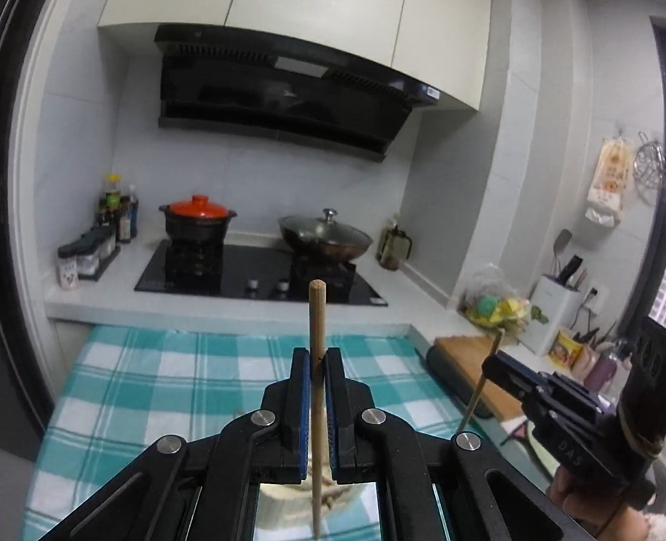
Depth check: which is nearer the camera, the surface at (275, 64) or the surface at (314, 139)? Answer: the surface at (275, 64)
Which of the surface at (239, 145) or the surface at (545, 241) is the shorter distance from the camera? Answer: the surface at (545, 241)
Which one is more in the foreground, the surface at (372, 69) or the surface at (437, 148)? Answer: the surface at (372, 69)
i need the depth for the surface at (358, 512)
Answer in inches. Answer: 14.0 inches
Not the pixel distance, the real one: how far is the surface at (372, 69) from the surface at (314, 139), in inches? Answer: 17.1 inches
